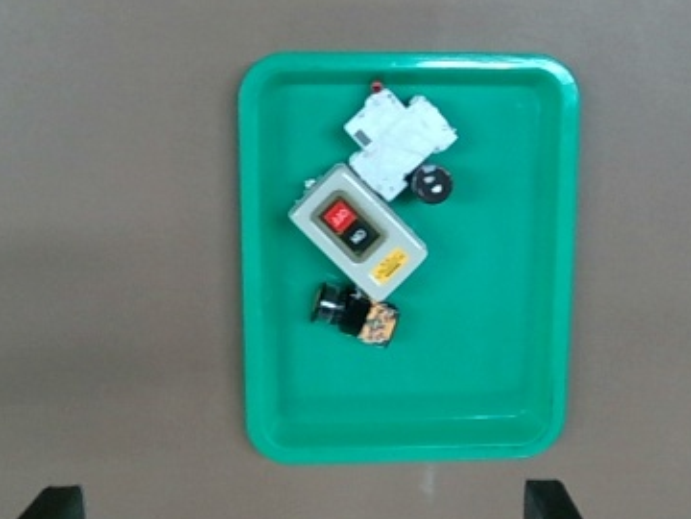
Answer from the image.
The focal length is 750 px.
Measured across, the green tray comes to 0.26 m.
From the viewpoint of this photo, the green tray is 0.63 m away.
